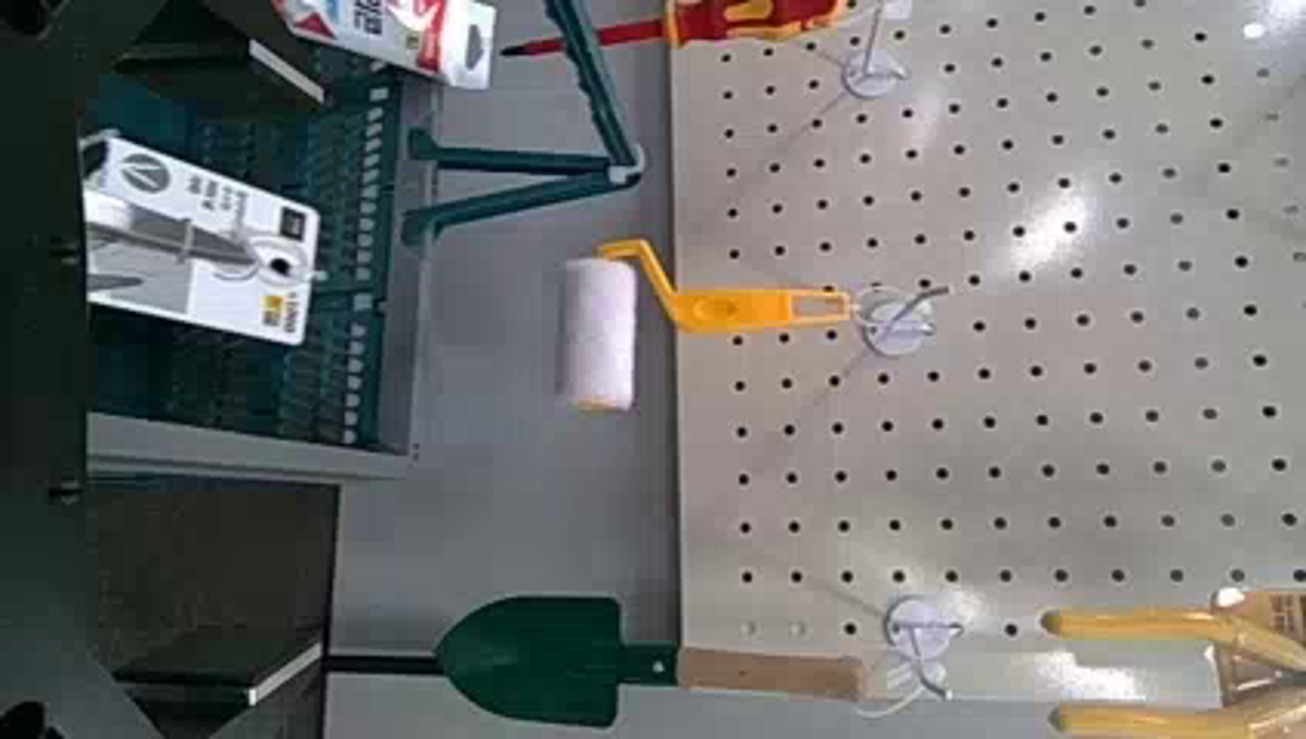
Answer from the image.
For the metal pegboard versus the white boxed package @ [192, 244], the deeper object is the metal pegboard.
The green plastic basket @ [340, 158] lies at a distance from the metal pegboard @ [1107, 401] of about 0.45 metres.
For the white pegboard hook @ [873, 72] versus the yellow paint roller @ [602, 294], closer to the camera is the yellow paint roller.
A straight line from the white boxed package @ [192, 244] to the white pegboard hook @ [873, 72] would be 0.40 metres long.
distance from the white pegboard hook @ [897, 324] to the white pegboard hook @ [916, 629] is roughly 0.18 metres
